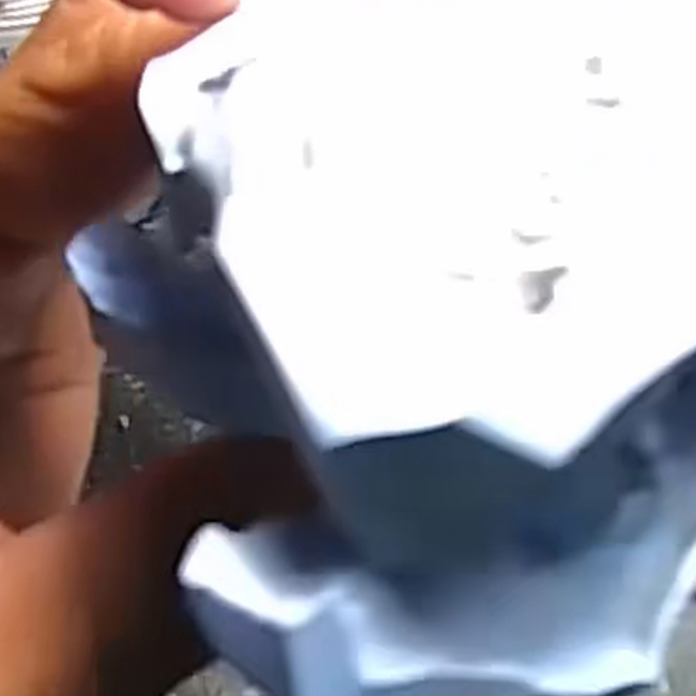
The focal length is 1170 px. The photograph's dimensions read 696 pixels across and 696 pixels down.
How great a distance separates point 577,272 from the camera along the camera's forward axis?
56mm

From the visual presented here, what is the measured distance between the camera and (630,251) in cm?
5.8

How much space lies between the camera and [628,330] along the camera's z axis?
57mm

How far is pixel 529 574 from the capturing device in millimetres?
71

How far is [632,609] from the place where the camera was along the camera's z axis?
7.5 centimetres

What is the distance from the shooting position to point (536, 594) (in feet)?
0.231
